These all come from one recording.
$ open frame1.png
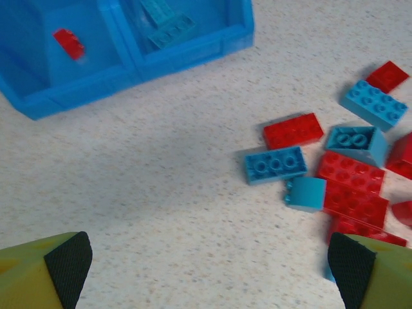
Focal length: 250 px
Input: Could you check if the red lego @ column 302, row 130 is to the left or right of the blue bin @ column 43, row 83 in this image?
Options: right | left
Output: right
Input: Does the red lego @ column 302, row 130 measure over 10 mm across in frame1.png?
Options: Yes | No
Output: Yes
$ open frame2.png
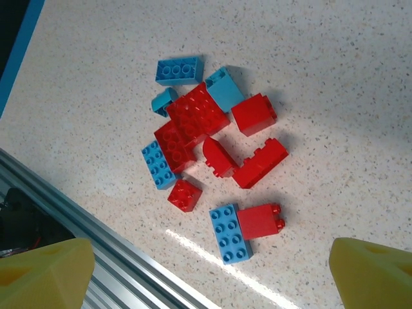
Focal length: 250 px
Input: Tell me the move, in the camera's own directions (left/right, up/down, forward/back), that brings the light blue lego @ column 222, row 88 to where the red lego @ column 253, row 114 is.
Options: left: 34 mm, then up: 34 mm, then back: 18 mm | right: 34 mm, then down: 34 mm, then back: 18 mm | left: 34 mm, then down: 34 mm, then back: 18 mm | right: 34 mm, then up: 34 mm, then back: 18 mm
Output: right: 34 mm, then down: 34 mm, then back: 18 mm
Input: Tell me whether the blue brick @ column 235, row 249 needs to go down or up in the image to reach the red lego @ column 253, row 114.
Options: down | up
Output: up
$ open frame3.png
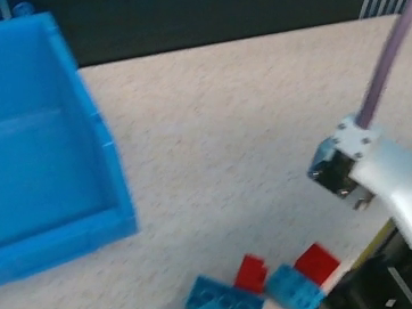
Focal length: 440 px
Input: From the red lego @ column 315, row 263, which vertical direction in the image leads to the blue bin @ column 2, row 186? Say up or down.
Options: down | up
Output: up
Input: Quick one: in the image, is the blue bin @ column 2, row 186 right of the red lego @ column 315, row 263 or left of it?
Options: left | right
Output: left
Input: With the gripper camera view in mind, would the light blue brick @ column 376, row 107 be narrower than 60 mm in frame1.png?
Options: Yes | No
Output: Yes
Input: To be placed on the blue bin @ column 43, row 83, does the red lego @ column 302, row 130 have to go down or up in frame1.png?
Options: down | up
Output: up
